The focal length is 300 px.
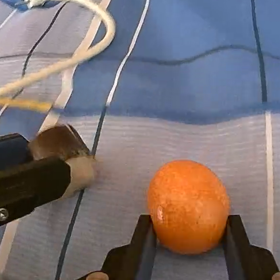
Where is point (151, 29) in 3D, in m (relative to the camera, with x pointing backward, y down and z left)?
(-0.211, -0.083, -0.006)

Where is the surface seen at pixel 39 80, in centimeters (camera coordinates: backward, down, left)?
(-17.9, -3.8, 6.6)

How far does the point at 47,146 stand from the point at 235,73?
109mm

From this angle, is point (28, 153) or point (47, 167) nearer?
point (47, 167)

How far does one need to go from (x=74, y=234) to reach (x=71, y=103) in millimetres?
83

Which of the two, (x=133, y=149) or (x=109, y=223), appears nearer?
(x=109, y=223)

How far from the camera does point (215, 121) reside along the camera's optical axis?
14.6cm

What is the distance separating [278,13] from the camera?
192 millimetres

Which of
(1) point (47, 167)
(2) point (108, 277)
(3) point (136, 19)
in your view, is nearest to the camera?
(2) point (108, 277)

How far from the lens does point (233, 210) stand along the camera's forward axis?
0.393 feet

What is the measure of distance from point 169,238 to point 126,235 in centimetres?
2.9

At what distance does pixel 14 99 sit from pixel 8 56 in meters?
0.05

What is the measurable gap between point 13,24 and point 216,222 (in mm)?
276

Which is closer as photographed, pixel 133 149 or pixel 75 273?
pixel 75 273

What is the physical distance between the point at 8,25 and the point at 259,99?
259mm

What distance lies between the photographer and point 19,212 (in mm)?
99

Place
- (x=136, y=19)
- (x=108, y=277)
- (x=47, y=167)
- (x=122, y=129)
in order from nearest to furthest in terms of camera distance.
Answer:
1. (x=108, y=277)
2. (x=47, y=167)
3. (x=122, y=129)
4. (x=136, y=19)

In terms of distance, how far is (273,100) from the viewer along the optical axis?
0.15 m

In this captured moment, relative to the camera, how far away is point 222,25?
19.1 cm

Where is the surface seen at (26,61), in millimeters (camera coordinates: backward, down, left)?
(-208, -59, 88)

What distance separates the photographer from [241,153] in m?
0.13

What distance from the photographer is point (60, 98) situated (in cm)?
18.7

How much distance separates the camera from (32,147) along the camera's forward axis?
139mm
